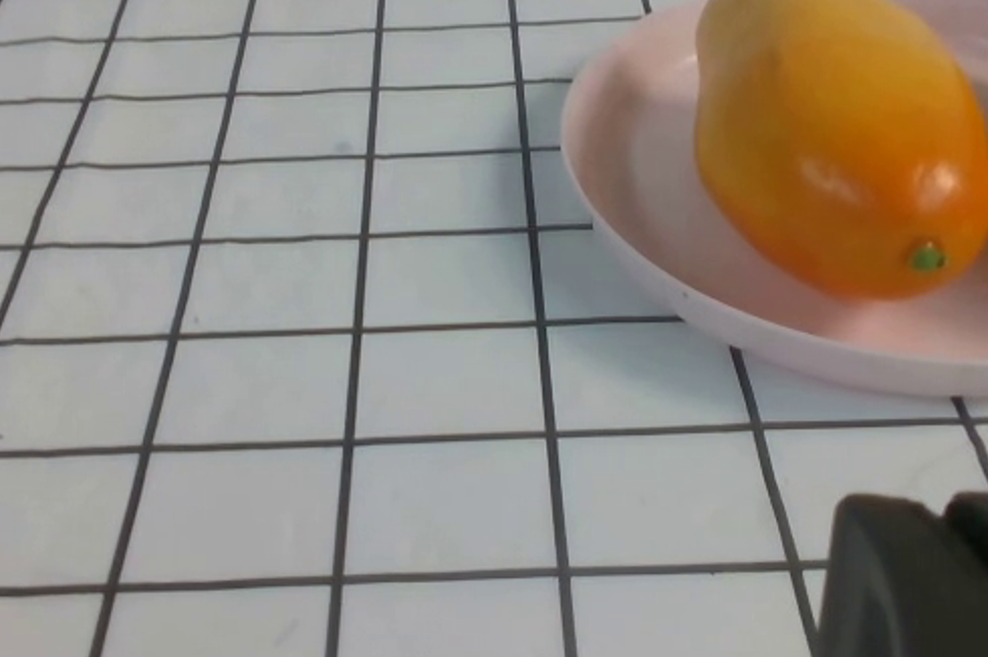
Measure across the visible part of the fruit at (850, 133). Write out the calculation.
Physical size ≈ 6.9 cm
Edge pixels: (696, 133), (986, 133)
Apparent size = 986 - 696 = 290 px
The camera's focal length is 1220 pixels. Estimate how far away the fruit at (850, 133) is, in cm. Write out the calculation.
Distance from the camera = focal length · physical size / apparent size = 1220 · 6.9 / 290 = 29.0 cm
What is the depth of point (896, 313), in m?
0.315
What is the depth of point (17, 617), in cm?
26.2
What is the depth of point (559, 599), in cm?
25.9
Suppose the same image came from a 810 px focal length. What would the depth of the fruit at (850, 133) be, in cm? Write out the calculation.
Distance from the camera = focal length · physical size / apparent size = 810 · 6.9 / 290 = 19.3 cm
